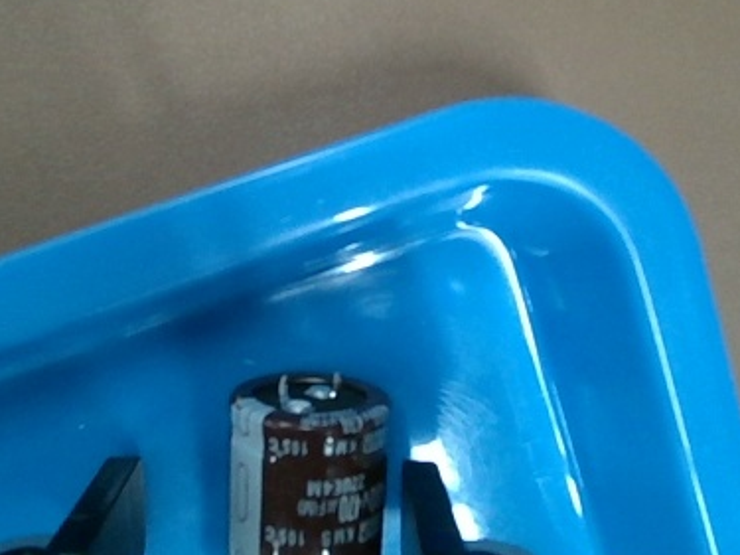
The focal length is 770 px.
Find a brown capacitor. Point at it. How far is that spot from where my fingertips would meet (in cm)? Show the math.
Where the fingertips would meet: at (270, 524), depth: about 16.4 cm
Brown capacitor: at (314, 516), depth: about 13.1 cm
Ahead = object depth - fingertip depth = 13.1 - 16.4 = -3.3 cm
Right of the fingertips: about 1.0 cm
Down from the fingertips: about -1.4 cm
Total distance = sqrt(ahead^2 + right^2 + down^2) = sqrt((-3.3)^2 + 1.0^2 + (-1.4)^2) = 3.7 cm
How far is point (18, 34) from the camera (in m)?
0.146
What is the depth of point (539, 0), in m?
0.156
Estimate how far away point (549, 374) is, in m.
0.162
